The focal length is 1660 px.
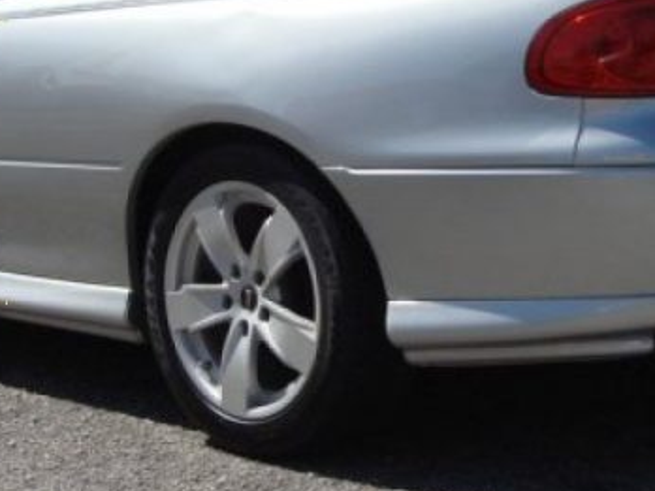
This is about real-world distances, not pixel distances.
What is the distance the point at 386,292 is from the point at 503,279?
0.92ft

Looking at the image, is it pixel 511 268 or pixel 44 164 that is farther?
pixel 44 164

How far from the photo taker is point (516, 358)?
3.32 m

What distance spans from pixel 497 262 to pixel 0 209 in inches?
60.3

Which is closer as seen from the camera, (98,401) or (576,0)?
(576,0)

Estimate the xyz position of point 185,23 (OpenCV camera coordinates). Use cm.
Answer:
(-32, -50, 373)

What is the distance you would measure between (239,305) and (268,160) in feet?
1.17

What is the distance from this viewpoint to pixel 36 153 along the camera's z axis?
4094mm

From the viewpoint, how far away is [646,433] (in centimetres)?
378

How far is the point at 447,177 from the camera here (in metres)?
3.28

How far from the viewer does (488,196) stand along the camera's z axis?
10.6 ft

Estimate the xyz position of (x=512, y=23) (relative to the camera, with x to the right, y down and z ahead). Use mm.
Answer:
(360, -431, 3199)

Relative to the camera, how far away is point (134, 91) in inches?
150

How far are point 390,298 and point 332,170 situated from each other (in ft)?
0.95

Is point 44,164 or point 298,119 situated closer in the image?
point 298,119

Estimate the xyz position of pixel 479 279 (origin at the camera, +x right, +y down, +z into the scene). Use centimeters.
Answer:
(30, 7, 330)

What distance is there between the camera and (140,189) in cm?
389

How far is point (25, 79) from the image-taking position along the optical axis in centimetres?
410

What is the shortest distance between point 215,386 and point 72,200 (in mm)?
622

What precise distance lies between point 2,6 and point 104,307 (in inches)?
33.9

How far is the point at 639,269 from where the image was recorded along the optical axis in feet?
10.3
